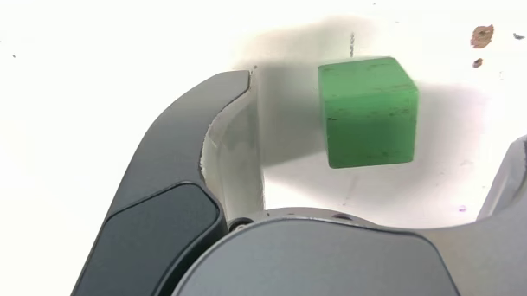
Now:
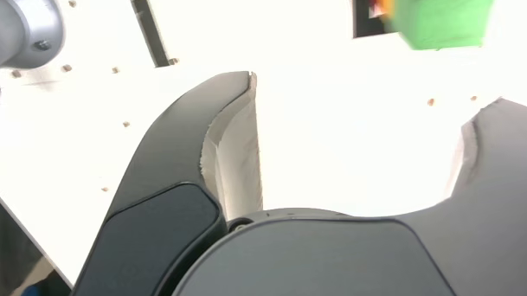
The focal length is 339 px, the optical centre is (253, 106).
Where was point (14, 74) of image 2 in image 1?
out of view
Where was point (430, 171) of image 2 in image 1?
[476, 178]
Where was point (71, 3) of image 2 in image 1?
out of view
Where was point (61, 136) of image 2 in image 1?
out of view
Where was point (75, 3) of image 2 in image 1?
out of view
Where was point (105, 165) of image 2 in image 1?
out of view
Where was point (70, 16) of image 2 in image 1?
out of view
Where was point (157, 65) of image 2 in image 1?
out of view
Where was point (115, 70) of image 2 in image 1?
out of view
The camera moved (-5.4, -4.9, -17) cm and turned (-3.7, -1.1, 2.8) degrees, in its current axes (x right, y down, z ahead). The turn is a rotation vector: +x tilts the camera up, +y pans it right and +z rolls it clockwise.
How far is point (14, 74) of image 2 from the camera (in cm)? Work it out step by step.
Same point in image 1: out of view, so can't triangulate
Depth by eye ≈ 34.8 cm
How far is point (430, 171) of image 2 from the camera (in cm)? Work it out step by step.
Same point in image 1: (476, 178)
Lens distortion: small
Without the rotation = (476, 178) rotated by (3.7, 1.1, -2.8) degrees = (486, 145)
Parallax in x = 486 - 430 = 56 px
Pixels from centre = 486 - 253 = 233 px
Depth = (focal length × move right - pixels from centre × move ahead) / parallax = (339 × (-5.4) - 233 × (-17)) / 56 = (-1830.6 - (-3961)) / 56 = 2130.4 / 56 = 38.0 cm
